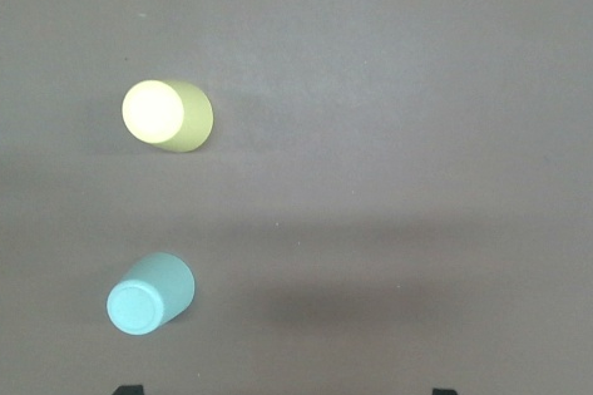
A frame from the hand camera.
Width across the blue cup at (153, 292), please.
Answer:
6.5 cm
